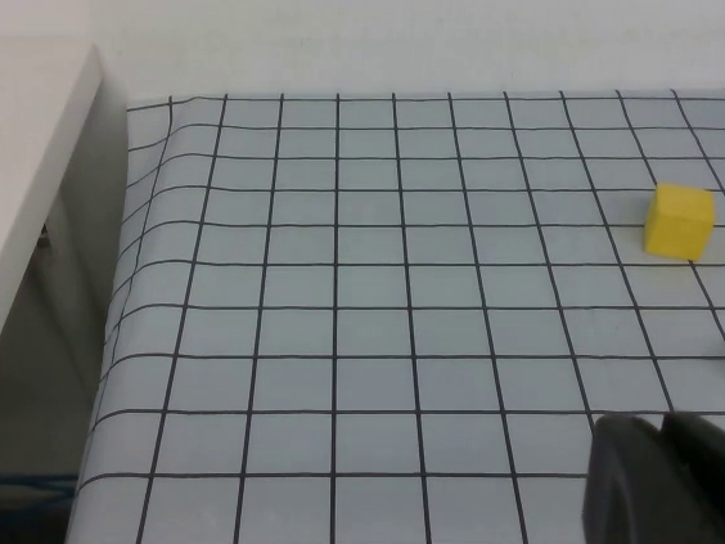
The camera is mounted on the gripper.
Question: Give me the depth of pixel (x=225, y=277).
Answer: 21.1 inches from the camera.

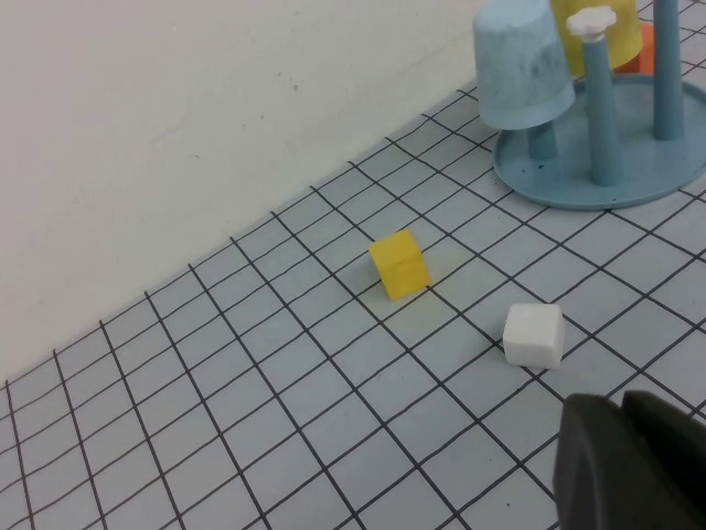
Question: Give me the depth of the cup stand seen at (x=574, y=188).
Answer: 22.8 inches from the camera.

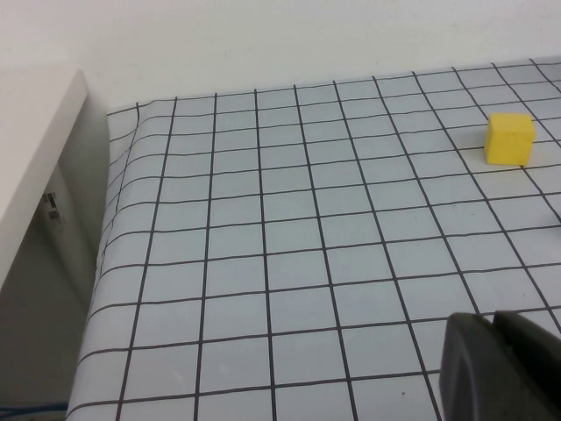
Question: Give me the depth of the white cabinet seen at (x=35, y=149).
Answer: 19.8 inches from the camera.

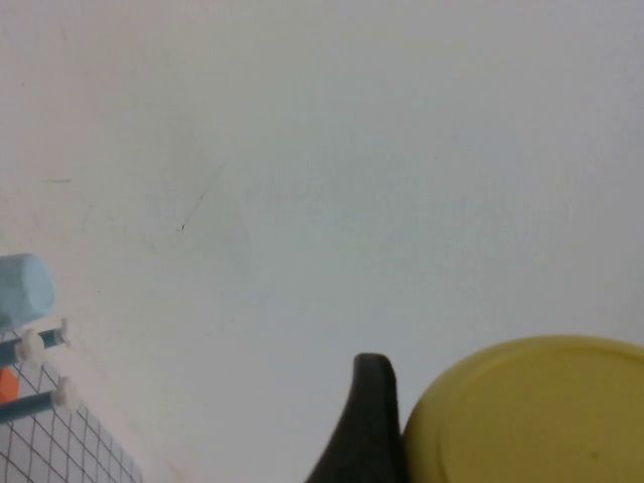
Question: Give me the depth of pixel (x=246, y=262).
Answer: 31.7 inches from the camera.

